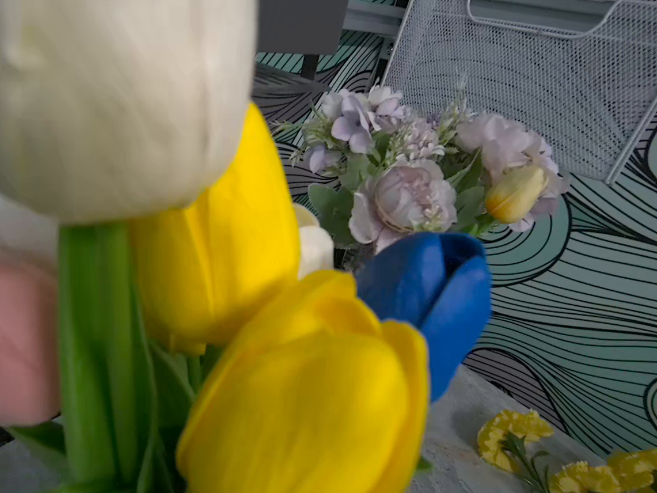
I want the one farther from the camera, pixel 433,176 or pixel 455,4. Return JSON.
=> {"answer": "pixel 455,4"}
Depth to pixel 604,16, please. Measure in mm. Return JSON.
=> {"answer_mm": 460}
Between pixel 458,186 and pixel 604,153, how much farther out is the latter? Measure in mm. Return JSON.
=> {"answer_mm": 73}
